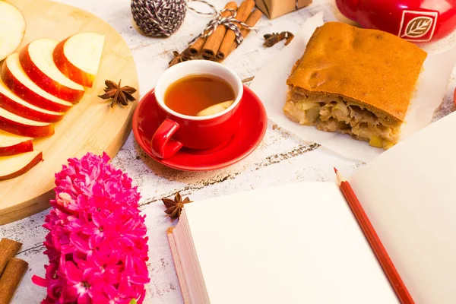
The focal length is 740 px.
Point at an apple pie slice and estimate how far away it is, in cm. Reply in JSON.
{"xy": [355, 83], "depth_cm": 65.4}
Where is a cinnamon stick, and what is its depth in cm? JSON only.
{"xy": [245, 30], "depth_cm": 77.6}
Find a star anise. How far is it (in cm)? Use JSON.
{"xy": [118, 93], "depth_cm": 67.5}
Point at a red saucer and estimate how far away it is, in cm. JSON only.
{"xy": [211, 156], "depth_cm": 64.5}
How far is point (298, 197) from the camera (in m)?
0.573
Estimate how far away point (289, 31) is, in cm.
78.7
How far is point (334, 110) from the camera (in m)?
0.670
